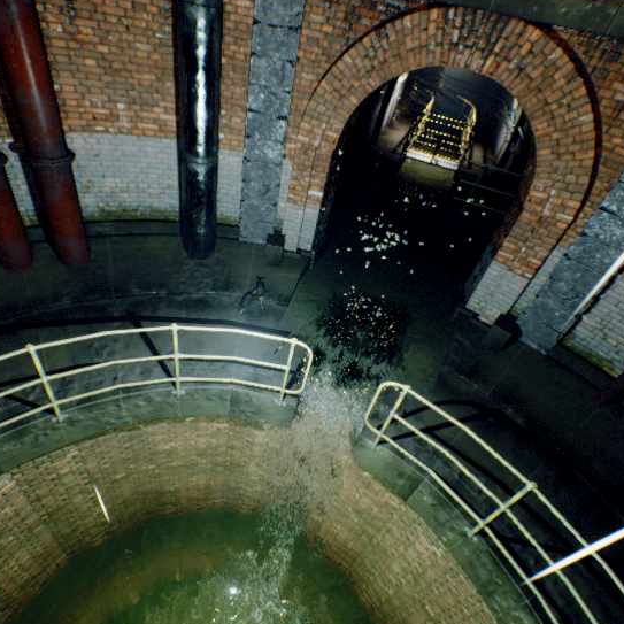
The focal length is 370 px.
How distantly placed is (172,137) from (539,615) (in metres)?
7.91

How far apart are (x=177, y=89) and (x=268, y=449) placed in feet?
20.5

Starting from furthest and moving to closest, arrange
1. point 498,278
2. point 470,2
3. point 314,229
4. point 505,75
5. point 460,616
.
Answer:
1. point 314,229
2. point 498,278
3. point 460,616
4. point 505,75
5. point 470,2

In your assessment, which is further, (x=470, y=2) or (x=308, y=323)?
(x=308, y=323)

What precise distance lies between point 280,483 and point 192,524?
130 inches

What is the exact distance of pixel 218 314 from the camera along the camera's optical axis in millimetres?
6312

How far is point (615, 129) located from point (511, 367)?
370 cm

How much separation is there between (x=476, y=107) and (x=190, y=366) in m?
20.0

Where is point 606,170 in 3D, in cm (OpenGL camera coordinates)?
(398, 193, -511)

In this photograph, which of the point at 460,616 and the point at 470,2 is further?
the point at 460,616

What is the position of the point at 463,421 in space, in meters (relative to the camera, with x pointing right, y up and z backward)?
(2.25, -1.62, -5.64)

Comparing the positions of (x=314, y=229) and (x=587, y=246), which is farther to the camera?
(x=314, y=229)

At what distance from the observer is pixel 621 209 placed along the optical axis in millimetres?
5035

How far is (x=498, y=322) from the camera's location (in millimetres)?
6471

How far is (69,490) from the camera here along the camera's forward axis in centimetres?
597

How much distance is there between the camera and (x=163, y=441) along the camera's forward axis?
20.9 ft

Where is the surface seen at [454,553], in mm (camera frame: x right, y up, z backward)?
(1790, -3052, -4840)

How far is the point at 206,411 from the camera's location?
556 centimetres

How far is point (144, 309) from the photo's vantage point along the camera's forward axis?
6.04 m

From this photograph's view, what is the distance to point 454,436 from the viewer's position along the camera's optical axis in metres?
5.41

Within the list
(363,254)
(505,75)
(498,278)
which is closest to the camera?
(505,75)

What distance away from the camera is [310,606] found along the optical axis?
1047 cm

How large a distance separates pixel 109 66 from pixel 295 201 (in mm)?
3497
